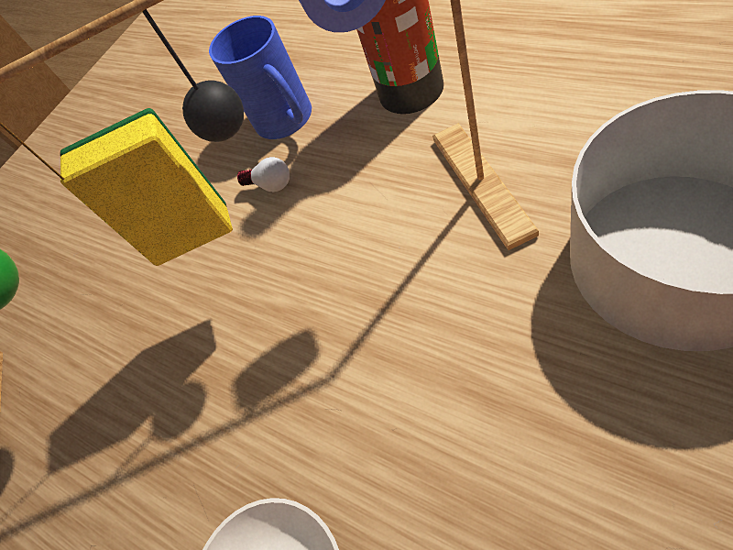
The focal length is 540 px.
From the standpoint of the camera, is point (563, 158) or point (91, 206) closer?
point (91, 206)

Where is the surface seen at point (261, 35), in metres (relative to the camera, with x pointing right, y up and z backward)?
(-0.118, 0.269, -0.603)

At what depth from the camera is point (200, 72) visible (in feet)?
2.484

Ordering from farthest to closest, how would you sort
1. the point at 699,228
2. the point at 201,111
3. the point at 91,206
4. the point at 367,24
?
1. the point at 367,24
2. the point at 699,228
3. the point at 91,206
4. the point at 201,111

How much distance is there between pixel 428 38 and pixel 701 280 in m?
0.336

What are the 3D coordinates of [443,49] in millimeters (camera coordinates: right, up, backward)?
(91, 270, -642)

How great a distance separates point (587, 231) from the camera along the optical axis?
0.363 m

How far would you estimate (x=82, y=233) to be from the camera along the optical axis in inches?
25.68

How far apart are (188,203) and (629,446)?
36.7 cm

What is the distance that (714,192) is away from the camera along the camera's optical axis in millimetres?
451

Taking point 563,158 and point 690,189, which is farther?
point 563,158

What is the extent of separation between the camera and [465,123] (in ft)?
1.877

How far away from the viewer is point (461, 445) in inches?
16.07

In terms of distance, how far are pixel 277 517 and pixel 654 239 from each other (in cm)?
37.3

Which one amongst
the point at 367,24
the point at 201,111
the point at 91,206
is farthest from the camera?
the point at 367,24

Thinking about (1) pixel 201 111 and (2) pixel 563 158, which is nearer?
(1) pixel 201 111

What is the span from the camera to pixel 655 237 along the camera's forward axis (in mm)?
445

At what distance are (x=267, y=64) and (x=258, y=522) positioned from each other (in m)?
0.435

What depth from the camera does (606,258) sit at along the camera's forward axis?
35.9 cm

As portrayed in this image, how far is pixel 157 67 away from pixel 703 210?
730 millimetres

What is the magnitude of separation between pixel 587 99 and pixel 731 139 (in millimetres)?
158

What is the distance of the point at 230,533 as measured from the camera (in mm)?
401

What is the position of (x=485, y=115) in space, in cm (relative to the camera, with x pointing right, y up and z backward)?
(12.6, 16.8, -57.0)
